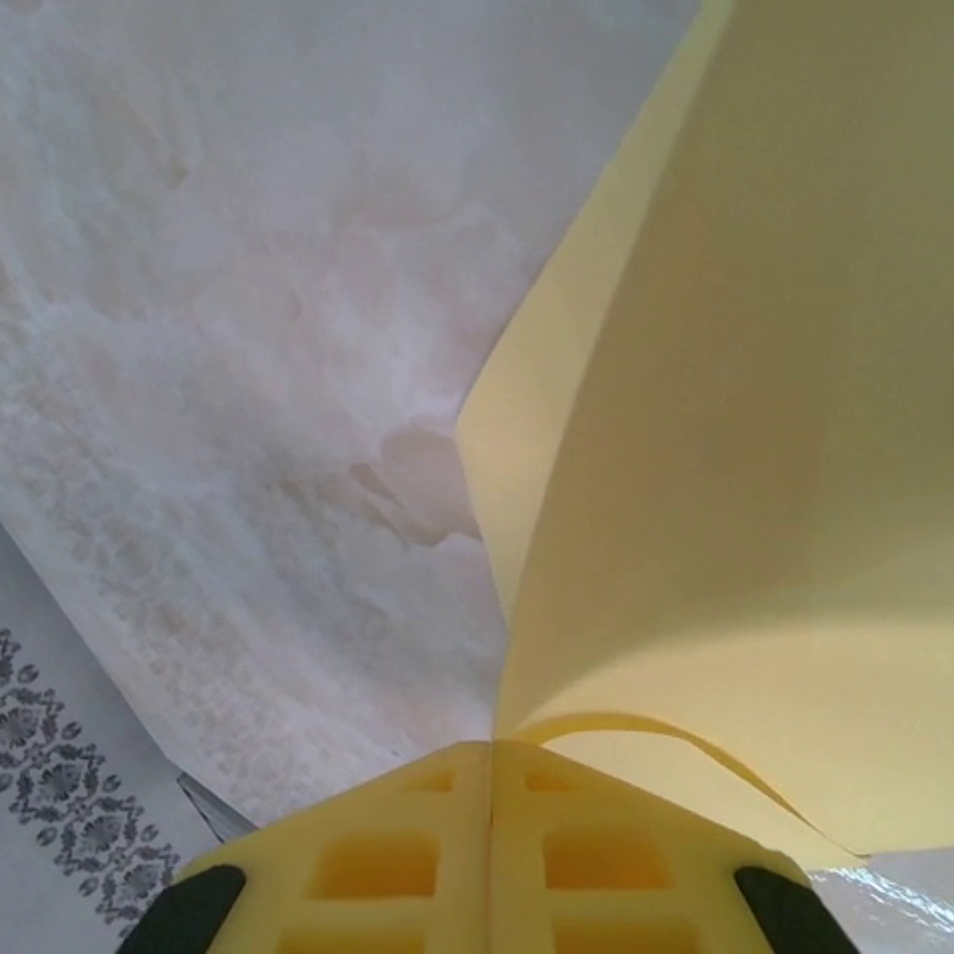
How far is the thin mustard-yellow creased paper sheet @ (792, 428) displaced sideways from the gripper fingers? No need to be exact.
Right by 3 cm
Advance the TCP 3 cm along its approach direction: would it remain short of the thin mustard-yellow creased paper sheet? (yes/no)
No
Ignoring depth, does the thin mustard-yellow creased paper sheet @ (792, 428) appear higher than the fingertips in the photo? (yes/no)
Yes
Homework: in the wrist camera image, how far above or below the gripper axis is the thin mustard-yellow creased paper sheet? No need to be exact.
Up by 4 cm
